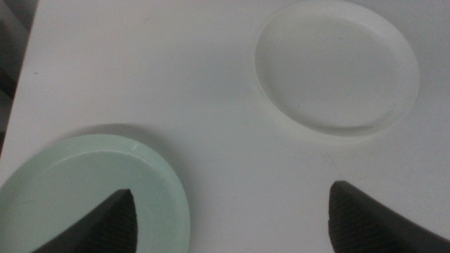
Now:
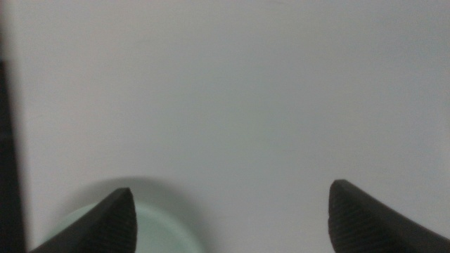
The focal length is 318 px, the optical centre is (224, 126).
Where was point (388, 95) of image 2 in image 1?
[346, 57]
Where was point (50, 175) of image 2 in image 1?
[38, 119]
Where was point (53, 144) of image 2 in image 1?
[48, 93]
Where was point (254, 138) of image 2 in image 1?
[234, 88]
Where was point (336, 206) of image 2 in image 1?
on the gripper
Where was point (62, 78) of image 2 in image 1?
[67, 43]
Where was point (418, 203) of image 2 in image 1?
[388, 139]
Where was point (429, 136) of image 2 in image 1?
[386, 86]
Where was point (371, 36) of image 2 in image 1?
[326, 18]
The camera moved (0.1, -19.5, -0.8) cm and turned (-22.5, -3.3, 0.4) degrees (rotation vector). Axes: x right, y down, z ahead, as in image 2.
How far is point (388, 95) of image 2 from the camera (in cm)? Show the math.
Same point in image 1: (346, 57)
Lens distortion: small
Corrected for the turn = (346, 57) rotated by (22.5, 3.3, -0.4) degrees = (393, -100)
Parallax in y = -100 − 95 = -195 px
Pixels from centre = -100 − 126 = -226 px
Depth = (focal length × move down − pixels from centre × move ahead) ÷ parallax = (318 × (-19.5) − (-226) × (-0.8)) ÷ (-195) = (-6201 − 180.8) ÷ (-195) = -6381.8 ÷ (-195) = 32.7 cm
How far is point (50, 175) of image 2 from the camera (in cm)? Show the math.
Same point in image 1: (38, 119)
Lens distortion: small
Corrected for the turn = (38, 119) rotated by (22.5, 3.3, -0.4) degrees = (46, -10)
Parallax in y = -10 − 175 = -185 px
Pixels from centre = -10 − 126 = -136 px
Depth = (focal length × move down − pixels from centre × move ahead) ÷ parallax = (318 × (-19.5) − (-136) × (-0.8)) ÷ (-185) = (-6201 − 108.8) ÷ (-185) = -6309.8 ÷ (-185) = 34.1 cm
